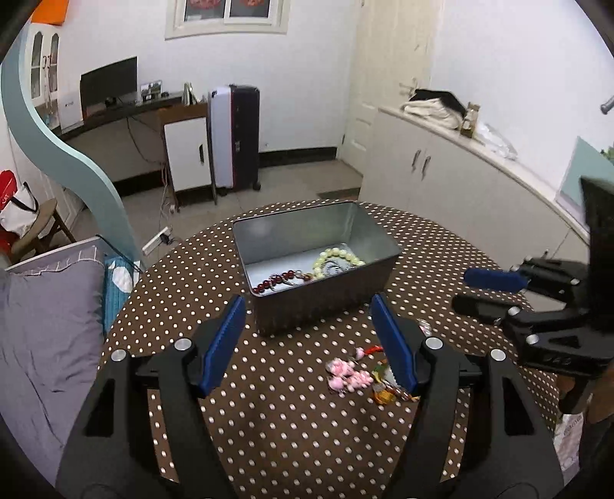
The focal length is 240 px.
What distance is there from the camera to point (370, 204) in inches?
15.67

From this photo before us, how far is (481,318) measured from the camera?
12.0cm

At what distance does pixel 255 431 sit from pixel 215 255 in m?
0.205

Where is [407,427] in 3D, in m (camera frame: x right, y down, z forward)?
(0.083, 0.159, 0.140)

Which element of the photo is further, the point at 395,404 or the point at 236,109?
the point at 236,109

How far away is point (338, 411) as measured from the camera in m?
0.155

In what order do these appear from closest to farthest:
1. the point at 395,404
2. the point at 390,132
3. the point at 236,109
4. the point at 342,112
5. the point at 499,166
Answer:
the point at 395,404 < the point at 499,166 < the point at 390,132 < the point at 236,109 < the point at 342,112

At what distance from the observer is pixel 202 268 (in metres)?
0.257

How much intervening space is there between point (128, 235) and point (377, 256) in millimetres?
679

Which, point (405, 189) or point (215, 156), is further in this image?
point (215, 156)

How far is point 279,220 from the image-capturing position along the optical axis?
24.5cm

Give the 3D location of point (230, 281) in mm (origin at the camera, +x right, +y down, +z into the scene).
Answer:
(-85, 47, 249)

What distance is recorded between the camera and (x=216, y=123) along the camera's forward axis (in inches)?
51.58

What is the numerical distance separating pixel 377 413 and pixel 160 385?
177 millimetres

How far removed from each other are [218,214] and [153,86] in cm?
115.1

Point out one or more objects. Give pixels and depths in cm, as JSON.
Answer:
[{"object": "tin box", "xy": [326, 307], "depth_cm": 21.3}]

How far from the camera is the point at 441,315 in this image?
0.772 ft

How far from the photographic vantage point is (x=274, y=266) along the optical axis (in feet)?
0.890
